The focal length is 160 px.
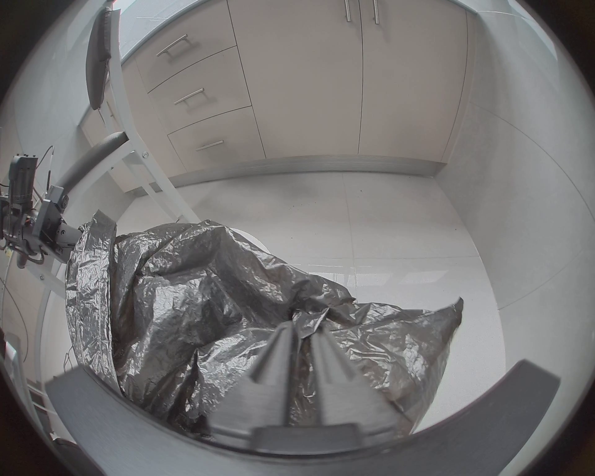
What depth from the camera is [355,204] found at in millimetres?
562

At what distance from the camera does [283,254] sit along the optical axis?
0.474 m

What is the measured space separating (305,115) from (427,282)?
0.654 metres

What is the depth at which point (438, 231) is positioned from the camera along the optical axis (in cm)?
44.1

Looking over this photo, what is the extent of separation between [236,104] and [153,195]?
49.6cm

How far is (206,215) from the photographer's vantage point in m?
0.640

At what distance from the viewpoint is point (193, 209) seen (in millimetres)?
691

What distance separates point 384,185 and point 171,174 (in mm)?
1093

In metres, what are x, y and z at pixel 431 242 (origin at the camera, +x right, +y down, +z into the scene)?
(0.430, 0.013, 0.423)

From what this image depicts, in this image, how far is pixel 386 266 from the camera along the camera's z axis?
405mm

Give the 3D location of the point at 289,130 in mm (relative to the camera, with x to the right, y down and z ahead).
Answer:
(-27, -403, 530)

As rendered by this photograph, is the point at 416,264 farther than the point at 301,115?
No

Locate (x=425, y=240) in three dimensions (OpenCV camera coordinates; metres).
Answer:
(0.413, 0.007, 0.430)

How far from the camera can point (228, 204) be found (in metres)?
0.661

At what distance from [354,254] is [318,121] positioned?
47.1 centimetres

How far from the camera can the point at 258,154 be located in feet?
2.046

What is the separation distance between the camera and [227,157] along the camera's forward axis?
641 mm

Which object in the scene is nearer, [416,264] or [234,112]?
[416,264]

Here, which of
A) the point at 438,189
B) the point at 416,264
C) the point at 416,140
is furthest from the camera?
the point at 438,189

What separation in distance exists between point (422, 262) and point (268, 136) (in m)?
0.688

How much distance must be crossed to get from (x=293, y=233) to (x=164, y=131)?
76.9 cm

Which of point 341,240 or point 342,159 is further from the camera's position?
point 342,159

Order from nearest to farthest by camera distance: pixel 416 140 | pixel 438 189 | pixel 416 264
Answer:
1. pixel 416 264
2. pixel 416 140
3. pixel 438 189
